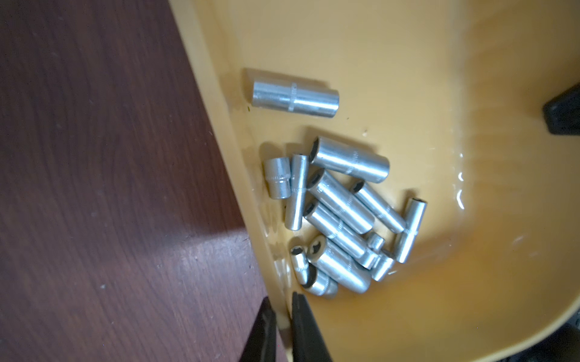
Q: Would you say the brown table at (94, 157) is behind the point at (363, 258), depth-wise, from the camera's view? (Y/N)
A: N
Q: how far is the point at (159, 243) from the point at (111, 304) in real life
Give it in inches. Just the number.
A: 1.9
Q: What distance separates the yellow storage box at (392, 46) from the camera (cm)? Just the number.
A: 13.1
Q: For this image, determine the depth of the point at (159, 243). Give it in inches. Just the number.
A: 5.0
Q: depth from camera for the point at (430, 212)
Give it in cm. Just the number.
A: 16.5
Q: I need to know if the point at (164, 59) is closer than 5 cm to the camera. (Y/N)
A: N
